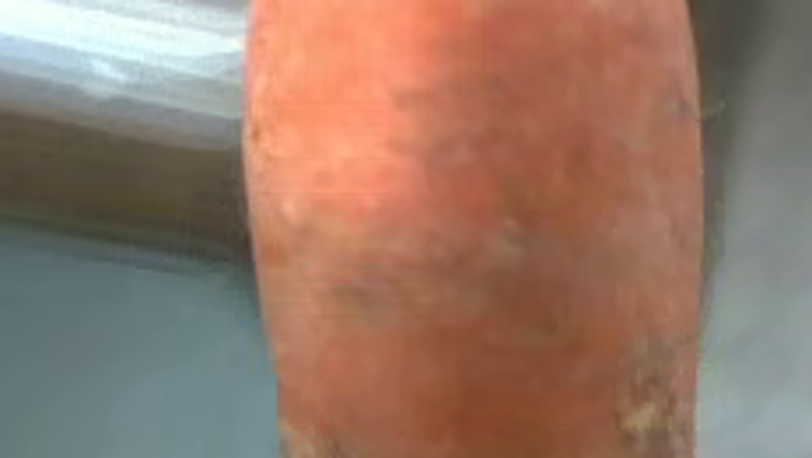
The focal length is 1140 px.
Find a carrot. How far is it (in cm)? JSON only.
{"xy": [474, 124], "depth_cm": 6.2}
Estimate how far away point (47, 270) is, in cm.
20.3
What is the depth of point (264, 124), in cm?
6.8
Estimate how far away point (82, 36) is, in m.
0.197
